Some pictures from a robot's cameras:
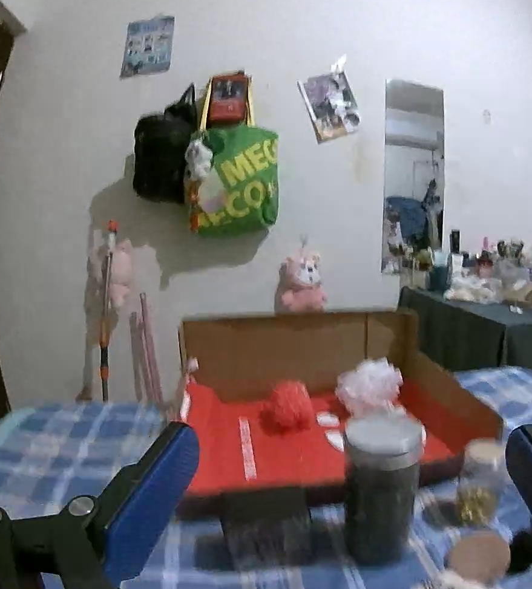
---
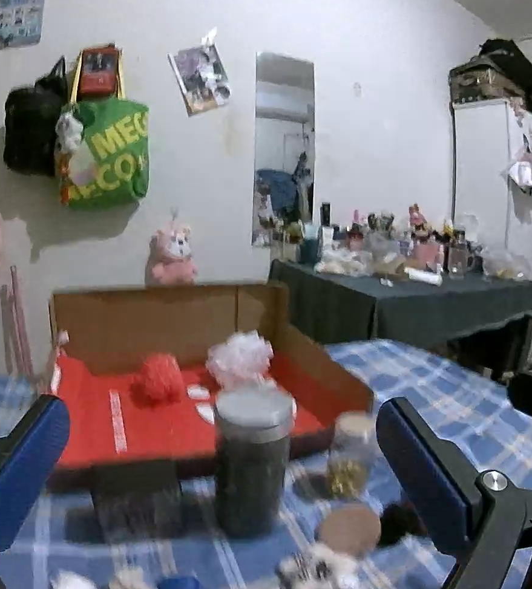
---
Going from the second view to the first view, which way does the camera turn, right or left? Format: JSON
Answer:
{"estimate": "left"}
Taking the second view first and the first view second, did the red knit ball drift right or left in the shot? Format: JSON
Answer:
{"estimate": "right"}
